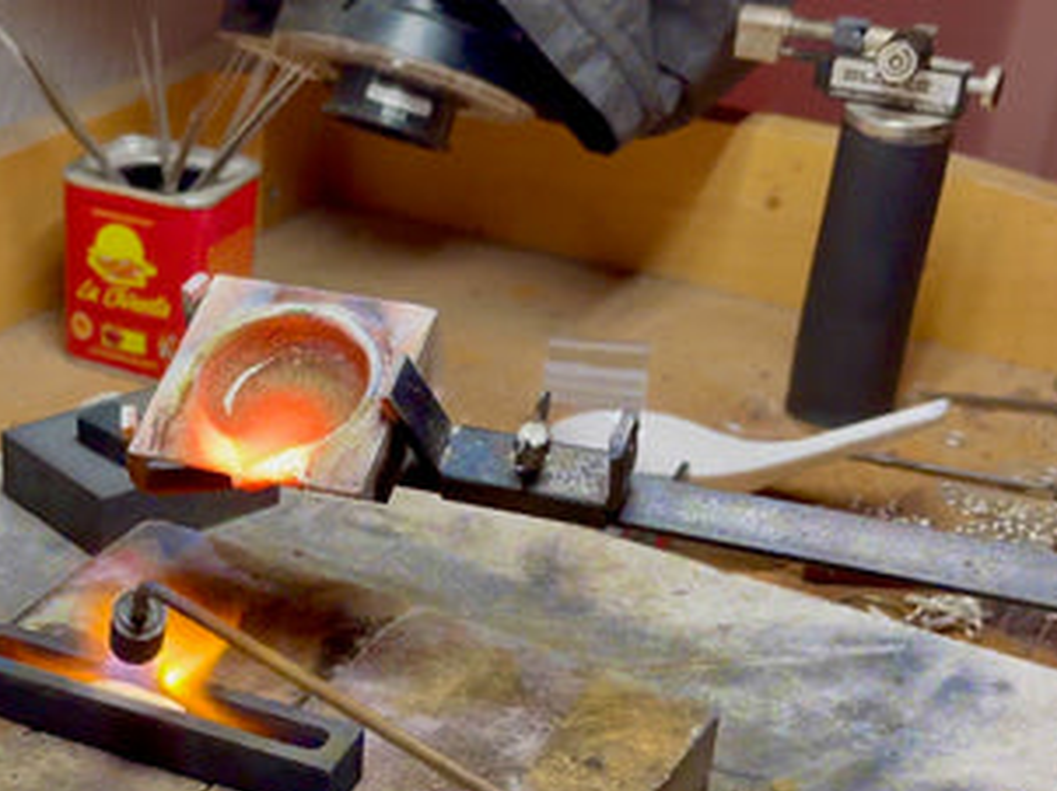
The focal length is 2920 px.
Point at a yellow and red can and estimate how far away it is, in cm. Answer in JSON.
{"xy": [148, 250], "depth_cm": 101.8}
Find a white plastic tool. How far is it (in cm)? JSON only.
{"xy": [733, 449], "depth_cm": 94.9}
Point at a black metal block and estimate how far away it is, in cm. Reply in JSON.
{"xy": [162, 726], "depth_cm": 69.0}
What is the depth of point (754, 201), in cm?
111.2
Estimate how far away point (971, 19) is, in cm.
136.7
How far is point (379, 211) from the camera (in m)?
1.214
